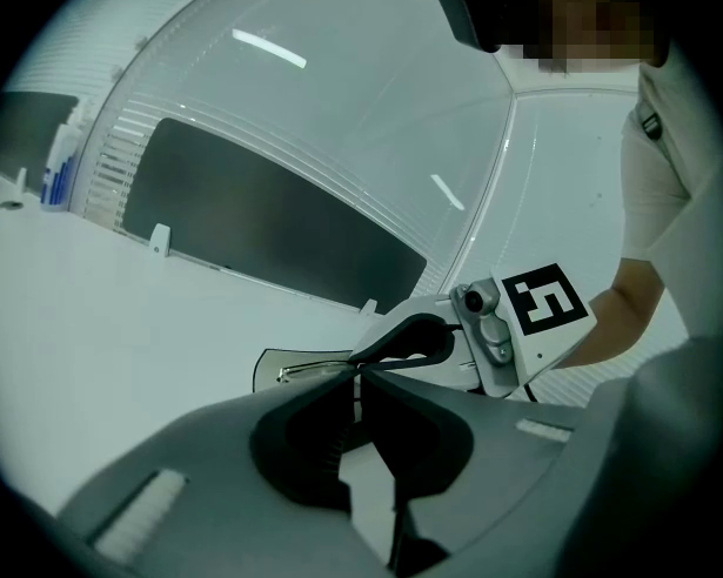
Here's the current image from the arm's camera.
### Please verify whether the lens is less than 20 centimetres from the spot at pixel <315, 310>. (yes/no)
no

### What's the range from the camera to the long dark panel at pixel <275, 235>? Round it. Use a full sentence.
The camera depth at the long dark panel at pixel <275, 235> is 36 centimetres.

